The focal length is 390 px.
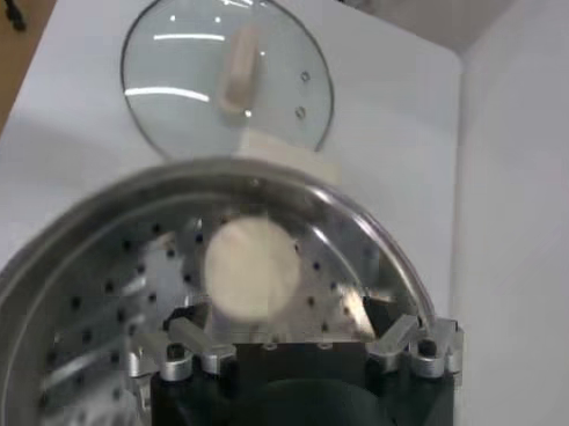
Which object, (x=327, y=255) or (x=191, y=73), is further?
(x=191, y=73)

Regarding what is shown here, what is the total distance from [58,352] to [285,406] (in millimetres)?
193

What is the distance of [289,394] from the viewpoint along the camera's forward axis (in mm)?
132

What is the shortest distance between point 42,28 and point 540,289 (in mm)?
1373

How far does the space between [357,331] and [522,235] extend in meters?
0.290

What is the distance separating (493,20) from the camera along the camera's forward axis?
0.617m

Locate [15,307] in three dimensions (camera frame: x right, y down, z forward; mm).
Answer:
(-152, 53, 210)

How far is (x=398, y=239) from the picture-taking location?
517mm

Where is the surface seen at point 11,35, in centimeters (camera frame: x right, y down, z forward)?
(-79.6, -51.6, 108.7)

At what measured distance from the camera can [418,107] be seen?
1.907ft

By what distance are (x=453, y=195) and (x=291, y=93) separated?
274 mm

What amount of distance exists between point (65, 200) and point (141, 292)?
20.9 centimetres

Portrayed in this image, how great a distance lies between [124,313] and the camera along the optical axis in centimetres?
26.5

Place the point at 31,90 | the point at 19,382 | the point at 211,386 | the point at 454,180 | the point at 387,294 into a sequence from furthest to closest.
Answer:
the point at 454,180
the point at 31,90
the point at 387,294
the point at 19,382
the point at 211,386

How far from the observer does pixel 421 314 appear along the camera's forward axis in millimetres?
281

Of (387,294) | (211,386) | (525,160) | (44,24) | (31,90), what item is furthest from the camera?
(44,24)

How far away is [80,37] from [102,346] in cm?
38.9

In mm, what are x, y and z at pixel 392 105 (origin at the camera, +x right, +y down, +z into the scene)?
(157, -156, 567)

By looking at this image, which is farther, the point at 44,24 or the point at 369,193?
the point at 44,24

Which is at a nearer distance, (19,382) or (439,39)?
(19,382)

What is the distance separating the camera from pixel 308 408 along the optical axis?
126mm

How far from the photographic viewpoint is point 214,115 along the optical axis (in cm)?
48.4

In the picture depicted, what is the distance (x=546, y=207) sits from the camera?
45.5 cm
